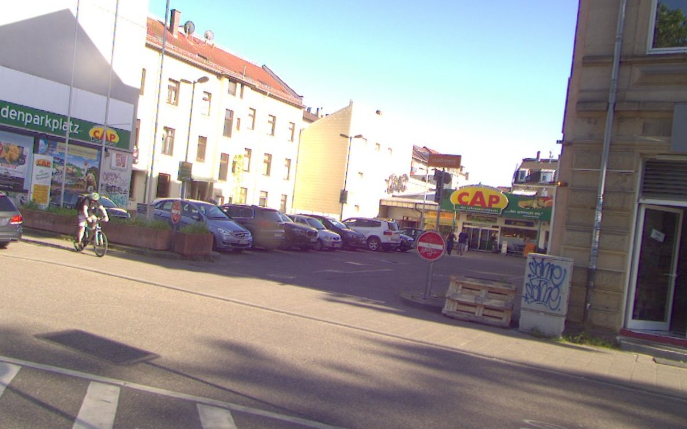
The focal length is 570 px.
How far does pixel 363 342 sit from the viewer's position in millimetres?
8528

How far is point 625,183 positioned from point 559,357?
10.9 feet

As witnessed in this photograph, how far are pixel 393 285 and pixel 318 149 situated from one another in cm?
4033

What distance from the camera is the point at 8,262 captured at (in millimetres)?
12930

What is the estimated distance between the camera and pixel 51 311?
310 inches

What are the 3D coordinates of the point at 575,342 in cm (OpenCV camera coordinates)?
(412, 219, 1016)

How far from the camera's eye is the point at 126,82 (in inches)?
1296

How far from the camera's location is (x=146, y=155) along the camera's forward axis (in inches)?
1612

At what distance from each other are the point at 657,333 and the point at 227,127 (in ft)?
136

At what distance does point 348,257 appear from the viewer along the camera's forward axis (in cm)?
2449

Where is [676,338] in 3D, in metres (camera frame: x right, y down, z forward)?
(5.84, 2.09, 10.05)

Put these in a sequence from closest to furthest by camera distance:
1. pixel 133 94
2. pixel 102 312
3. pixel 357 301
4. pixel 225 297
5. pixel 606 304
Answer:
pixel 102 312 < pixel 606 304 < pixel 225 297 < pixel 357 301 < pixel 133 94

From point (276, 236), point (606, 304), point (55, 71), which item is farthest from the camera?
point (55, 71)

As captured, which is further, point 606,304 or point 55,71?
point 55,71

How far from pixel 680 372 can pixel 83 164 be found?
29614 mm

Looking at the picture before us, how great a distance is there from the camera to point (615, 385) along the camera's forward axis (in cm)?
766

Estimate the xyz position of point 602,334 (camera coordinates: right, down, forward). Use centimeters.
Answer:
(458, 206, 1011)

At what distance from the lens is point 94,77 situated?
3102 cm

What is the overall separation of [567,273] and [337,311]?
4.26 meters

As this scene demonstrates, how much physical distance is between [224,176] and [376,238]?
72.7 ft

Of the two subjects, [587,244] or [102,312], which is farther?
[587,244]

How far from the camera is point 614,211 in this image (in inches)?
401

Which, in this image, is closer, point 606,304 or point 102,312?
point 102,312
